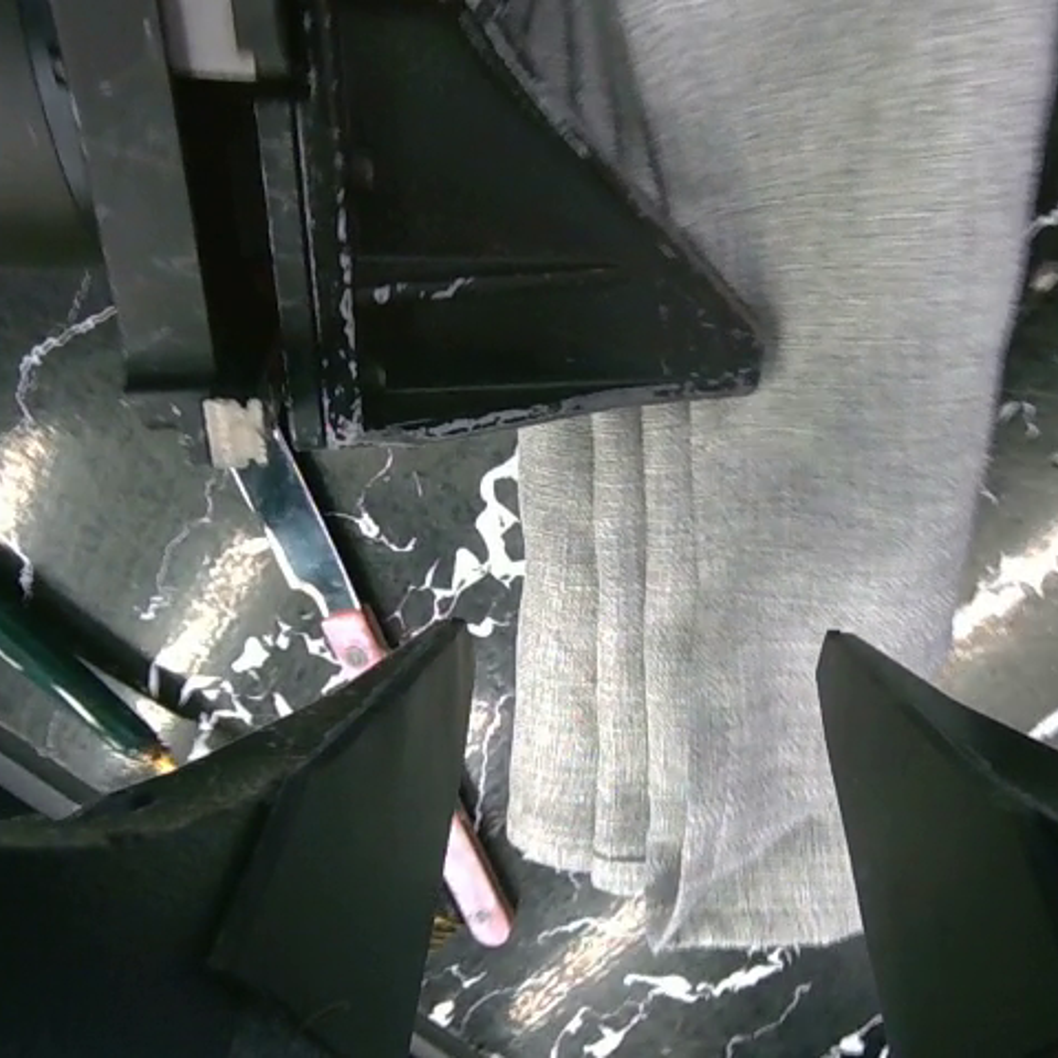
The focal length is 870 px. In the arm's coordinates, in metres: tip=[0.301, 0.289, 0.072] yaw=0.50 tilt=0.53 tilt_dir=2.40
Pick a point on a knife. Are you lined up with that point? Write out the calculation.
Knife: pixel (276, 494)
Spot straight below the gripper: (673, 560)
Offset right in the image ≈ -0.105 m
Offset up in the image ≈ 0.004 m
Image right, in the arm's axes = (cos(yaw), sin(yaw)) = (cos(0.50), sin(0.50)) = (0.878, 0.479)
Image up, in the arm's axes = (-sin(yaw), cos(yaw)) = (-0.479, 0.878)
Move = offset right × image right + offset up × image up = -0.105 × (0.878, 0.479) + 0.004 × (-0.479, 0.878) = (-0.094, -0.047) m
New position = tip + move = (0.301, 0.289) + (-0.094, -0.047) = (0.207, 0.242) m
Distance to move = √((-0.094)² + (-0.047)²) = 0.105 m
Lined up (within 0.02 m)? 0.105 ≥ 0.02, so no
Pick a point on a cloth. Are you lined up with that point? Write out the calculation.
Cloth: pixel (840, 148)
Spot straight below the gripper: (673, 560)
Offset right in the image ≈ 0.030 m
Offset up in the image ≈ 0.082 m
Image right, in the arm's axes = (cos(yaw), sin(yaw)) = (cos(0.50), sin(0.50)) = (0.878, 0.479)
Image up, in the arm's axes = (-sin(yaw), cos(yaw)) = (-0.479, 0.878)
Move = offset right × image right + offset up × image up = 0.030 × (0.878, 0.479) + 0.082 × (-0.479, 0.878) = (-0.013, 0.086) m
New position = tip + move = (0.301, 0.289) + (-0.013, 0.086) = (0.288, 0.375) m
Distance to move = √((-0.013)² + 0.086²) = 0.087 m
Lined up (within 0.02 m)? 0.087 ≥ 0.02, so no
